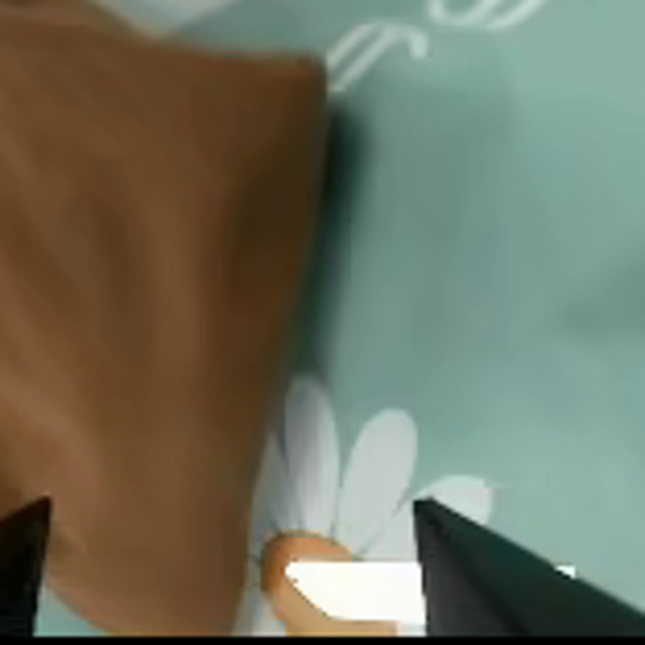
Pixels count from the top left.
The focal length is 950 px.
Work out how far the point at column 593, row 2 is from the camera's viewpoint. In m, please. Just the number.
0.149
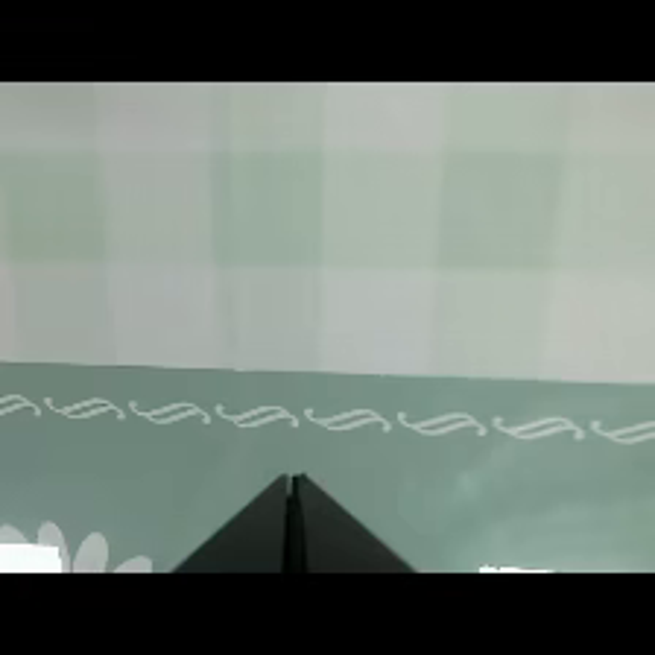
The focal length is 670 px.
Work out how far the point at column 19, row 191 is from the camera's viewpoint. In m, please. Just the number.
0.260
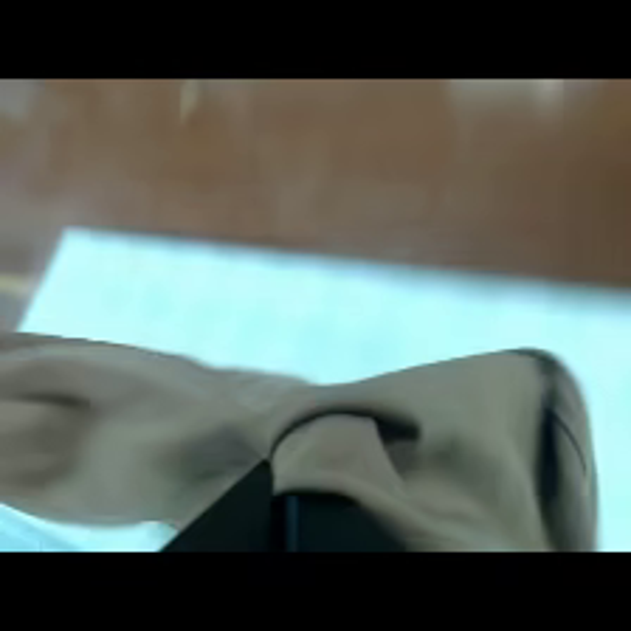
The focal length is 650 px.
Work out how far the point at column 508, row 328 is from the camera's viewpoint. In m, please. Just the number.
0.591
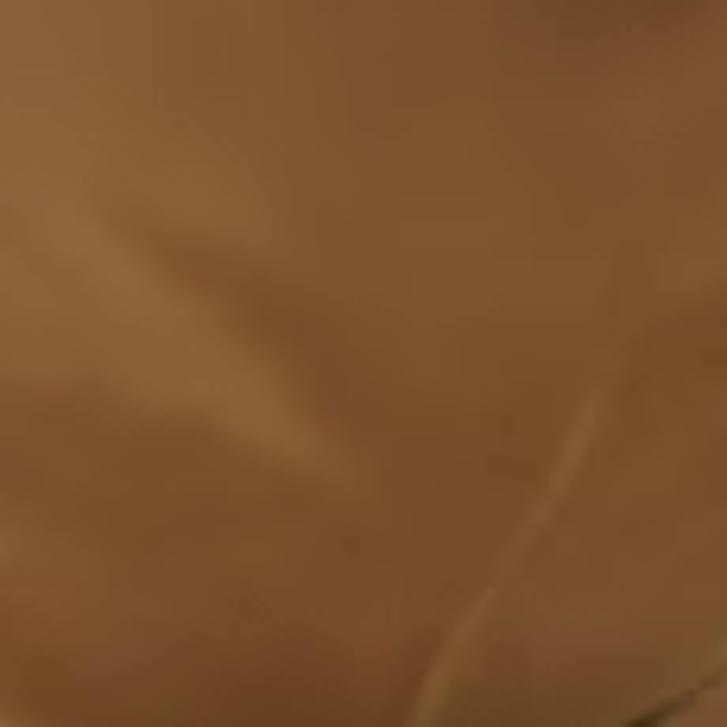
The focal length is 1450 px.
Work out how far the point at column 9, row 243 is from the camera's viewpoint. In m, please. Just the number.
0.230
